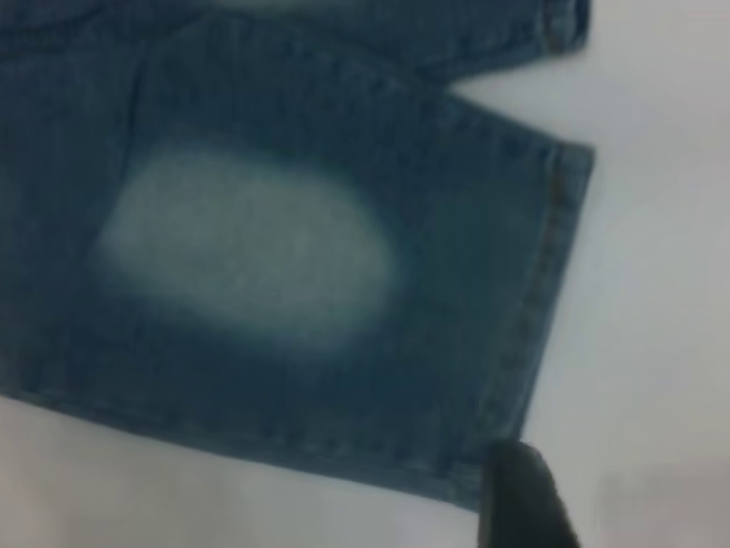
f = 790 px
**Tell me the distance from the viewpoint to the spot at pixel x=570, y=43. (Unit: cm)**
41.0 centimetres

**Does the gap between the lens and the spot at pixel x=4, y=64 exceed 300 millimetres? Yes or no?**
Yes

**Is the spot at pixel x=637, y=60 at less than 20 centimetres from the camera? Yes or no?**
No

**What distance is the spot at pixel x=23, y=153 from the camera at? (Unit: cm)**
46.2 centimetres

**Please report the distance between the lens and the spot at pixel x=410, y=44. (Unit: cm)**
43.0 centimetres

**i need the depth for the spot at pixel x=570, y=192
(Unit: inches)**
15.3 inches

